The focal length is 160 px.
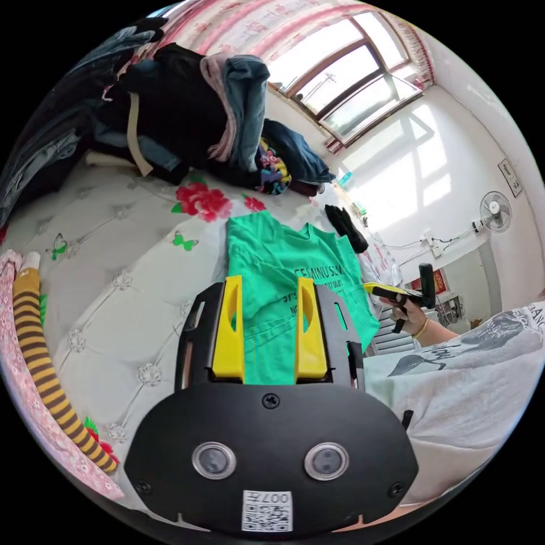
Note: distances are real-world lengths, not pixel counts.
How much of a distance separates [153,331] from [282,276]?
0.928 ft

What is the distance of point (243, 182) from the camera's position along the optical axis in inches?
17.73

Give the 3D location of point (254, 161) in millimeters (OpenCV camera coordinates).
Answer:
(-66, -388, 452)

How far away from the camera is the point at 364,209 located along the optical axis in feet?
6.09

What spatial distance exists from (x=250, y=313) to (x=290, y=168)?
53.8 centimetres

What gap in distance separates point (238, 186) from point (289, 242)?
251 millimetres

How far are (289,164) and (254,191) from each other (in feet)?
0.57

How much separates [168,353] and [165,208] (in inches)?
11.28

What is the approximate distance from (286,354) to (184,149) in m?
0.50

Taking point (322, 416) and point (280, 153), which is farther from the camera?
point (280, 153)

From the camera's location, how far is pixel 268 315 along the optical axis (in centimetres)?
32.0

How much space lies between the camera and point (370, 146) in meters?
1.51

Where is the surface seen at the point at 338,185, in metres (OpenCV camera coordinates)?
(0.809, -1.166, 1.741)

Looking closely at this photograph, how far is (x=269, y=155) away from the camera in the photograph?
0.48 meters

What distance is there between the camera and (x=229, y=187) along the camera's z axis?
0.44m

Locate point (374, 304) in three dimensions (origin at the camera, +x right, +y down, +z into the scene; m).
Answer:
(0.544, 0.147, 0.762)

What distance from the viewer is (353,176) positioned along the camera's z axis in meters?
1.85

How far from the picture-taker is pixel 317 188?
78.0cm

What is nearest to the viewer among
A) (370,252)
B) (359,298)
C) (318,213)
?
(359,298)

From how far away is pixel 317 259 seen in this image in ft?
1.80

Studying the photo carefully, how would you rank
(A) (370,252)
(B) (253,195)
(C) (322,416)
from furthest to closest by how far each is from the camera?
(A) (370,252) → (B) (253,195) → (C) (322,416)

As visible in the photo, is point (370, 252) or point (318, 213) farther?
point (370, 252)

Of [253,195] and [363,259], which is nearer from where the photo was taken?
[253,195]
